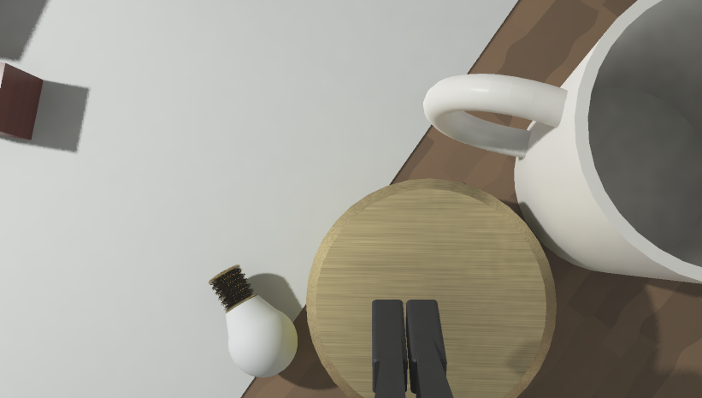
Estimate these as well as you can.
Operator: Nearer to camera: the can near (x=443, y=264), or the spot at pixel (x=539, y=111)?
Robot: The spot at pixel (x=539, y=111).
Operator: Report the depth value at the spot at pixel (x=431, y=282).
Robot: 0.226 m.
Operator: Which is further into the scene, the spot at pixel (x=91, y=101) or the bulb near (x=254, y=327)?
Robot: The spot at pixel (x=91, y=101).
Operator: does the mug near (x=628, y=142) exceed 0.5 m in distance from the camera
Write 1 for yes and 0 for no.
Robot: 0
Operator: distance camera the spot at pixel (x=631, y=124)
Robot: 0.253 m.
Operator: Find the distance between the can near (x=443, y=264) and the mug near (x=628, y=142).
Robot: 0.089 m.
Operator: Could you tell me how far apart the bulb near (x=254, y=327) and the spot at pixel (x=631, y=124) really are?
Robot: 0.159 m.
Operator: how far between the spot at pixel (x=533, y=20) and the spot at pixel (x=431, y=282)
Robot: 0.115 m.
